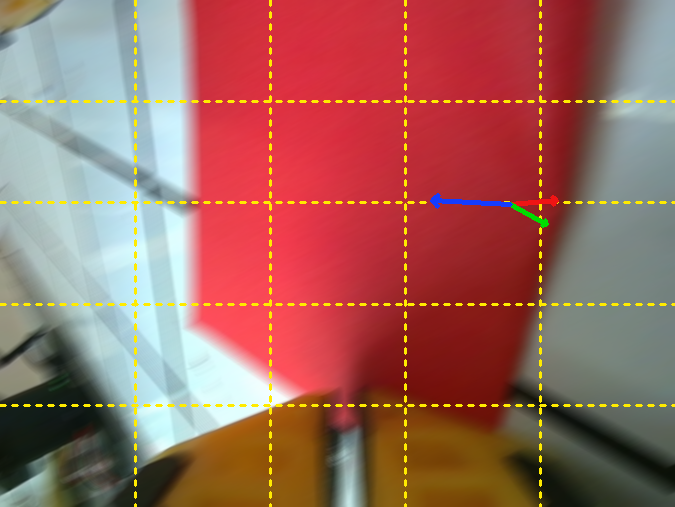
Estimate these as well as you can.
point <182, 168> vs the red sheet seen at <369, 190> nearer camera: the red sheet seen at <369, 190>
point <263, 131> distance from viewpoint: 9.3 centimetres
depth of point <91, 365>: 34.0 centimetres
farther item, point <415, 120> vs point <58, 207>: point <58, 207>
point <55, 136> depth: 22.3 centimetres
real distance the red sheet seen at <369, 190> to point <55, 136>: 22.2 centimetres
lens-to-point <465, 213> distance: 6.4 centimetres
